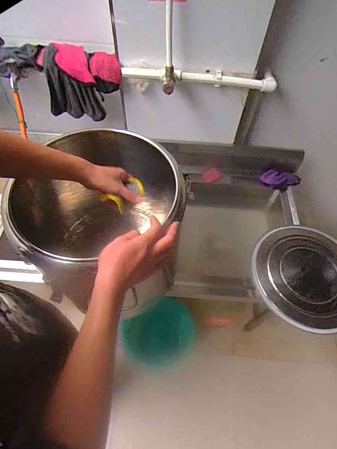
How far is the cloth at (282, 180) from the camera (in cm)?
113.7
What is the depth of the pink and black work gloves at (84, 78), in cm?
87.9
